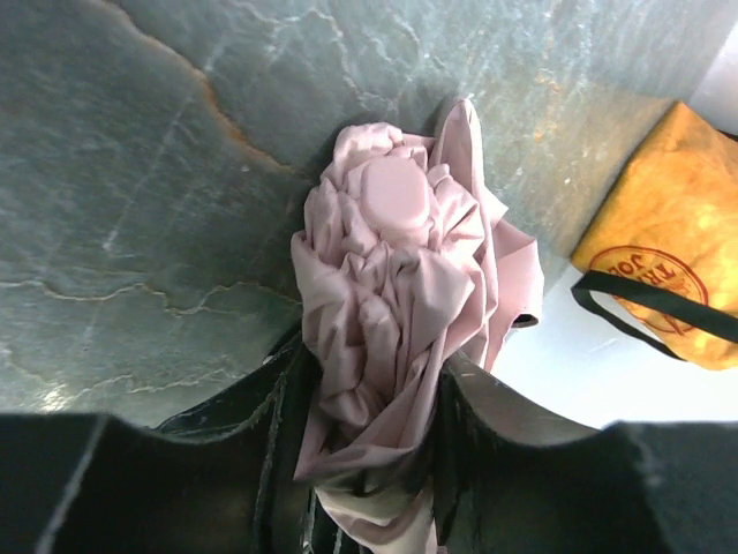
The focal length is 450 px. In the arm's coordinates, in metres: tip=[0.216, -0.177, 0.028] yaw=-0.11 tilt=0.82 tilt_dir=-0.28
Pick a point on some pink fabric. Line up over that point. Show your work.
Pink fabric: at (396, 300)
Where the gripper would land: (321, 296)
Gap right in the picture ≈ -0.004 m
Gap up in the picture ≈ 0.044 m
Picture right, in the arm's axes = (cos(yaw), sin(yaw)) = (cos(-0.11), sin(-0.11)) = (0.994, -0.110)
Picture up, in the arm's axes = (-sin(yaw), cos(yaw)) = (0.110, 0.994)
Move = gap right · picture right + gap up · picture up = -0.004 · (0.994, -0.110) + 0.044 · (0.110, 0.994) = (0.001, 0.044) m
Goal = tip + move = (0.216, -0.177) + (0.001, 0.044) = (0.217, -0.133) m
Length of the move = √(0.001² + 0.044²) = 0.044 m
Lined up to begin with (within 0.02 m)? 0.044 ≥ 0.02, so no
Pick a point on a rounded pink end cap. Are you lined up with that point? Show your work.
Rounded pink end cap: at (396, 204)
Where the gripper would land: (321, 296)
Gap right in the picture ≈ 0.011 m
Gap up in the picture ≈ 0.054 m
Picture right, in the arm's axes = (cos(yaw), sin(yaw)) = (cos(-0.11), sin(-0.11)) = (0.994, -0.110)
Picture up, in the arm's axes = (-sin(yaw), cos(yaw)) = (0.110, 0.994)
Move = gap right · picture right + gap up · picture up = 0.011 · (0.994, -0.110) + 0.054 · (0.110, 0.994) = (0.017, 0.052) m
Goal = tip + move = (0.216, -0.177) + (0.017, 0.052) = (0.233, -0.125) m
Length of the move = √(0.017² + 0.052²) = 0.055 m
Lined up (within 0.02 m)? 0.055 ≥ 0.02, so no
